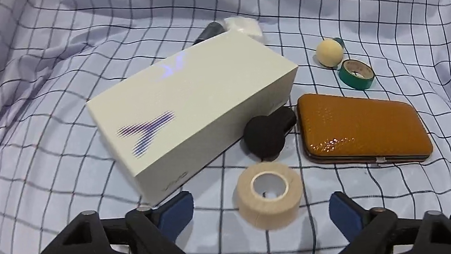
Q: What's the z-distance of the checked cloth from the camera?
A: 12.1 inches
Q: Say the depth of the white box.
A: 7.3 inches
Q: how far away is the green tape roll near (356,74) from the camera in this shot
A: 12.3 inches
Q: Which of the black sponge puff and the cream sponge ball is at the front, depth-wise?
A: the black sponge puff
Q: between the beige tape roll near (268,200) and the brown case which is further from camera
A: the brown case
